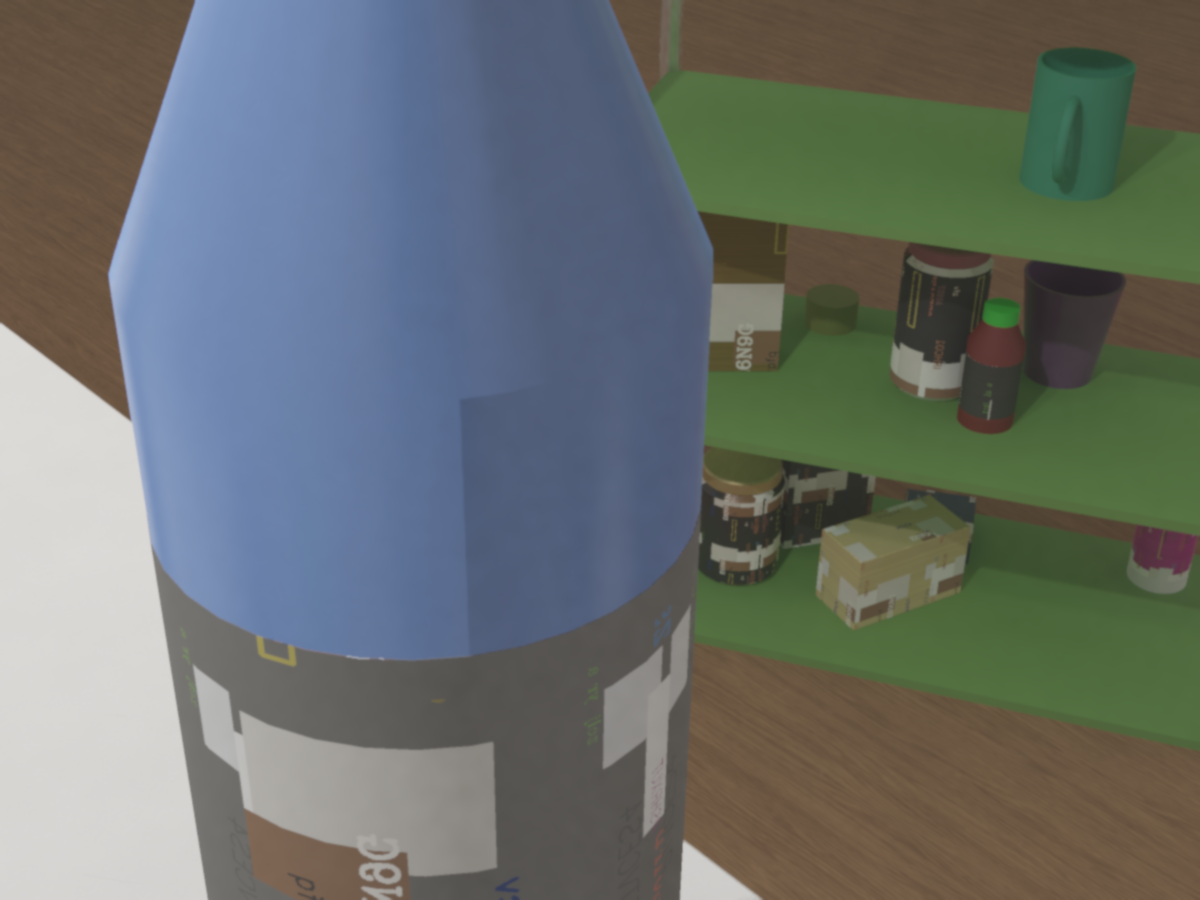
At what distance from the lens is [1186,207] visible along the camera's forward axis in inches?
52.51

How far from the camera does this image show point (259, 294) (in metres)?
0.182

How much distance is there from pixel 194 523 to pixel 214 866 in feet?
0.215

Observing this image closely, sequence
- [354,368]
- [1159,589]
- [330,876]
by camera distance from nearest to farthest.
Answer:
[354,368] → [330,876] → [1159,589]

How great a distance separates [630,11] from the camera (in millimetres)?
3192

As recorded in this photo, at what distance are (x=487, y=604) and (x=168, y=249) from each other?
55 millimetres

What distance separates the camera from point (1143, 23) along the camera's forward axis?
3168 mm

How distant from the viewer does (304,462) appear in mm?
186

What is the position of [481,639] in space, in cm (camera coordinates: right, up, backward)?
(-1.4, -2.3, -20.0)

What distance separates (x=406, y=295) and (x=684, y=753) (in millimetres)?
97

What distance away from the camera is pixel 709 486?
62.42 inches

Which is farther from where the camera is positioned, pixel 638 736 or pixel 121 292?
pixel 638 736

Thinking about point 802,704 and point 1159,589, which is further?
point 1159,589

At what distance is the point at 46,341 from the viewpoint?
6.729 feet

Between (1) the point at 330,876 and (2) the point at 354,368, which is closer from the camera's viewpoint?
(2) the point at 354,368

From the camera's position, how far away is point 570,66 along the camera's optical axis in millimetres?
184

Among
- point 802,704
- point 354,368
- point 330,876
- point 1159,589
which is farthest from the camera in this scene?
point 1159,589

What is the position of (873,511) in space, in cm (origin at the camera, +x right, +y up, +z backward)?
(28.5, -6.4, -174.0)

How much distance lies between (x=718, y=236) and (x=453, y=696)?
4.234ft

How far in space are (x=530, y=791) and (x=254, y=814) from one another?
3.8cm

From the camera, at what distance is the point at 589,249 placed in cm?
18.6

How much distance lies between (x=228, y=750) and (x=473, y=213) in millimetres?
84

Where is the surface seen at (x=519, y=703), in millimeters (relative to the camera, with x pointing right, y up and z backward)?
(-10, -31, -207)
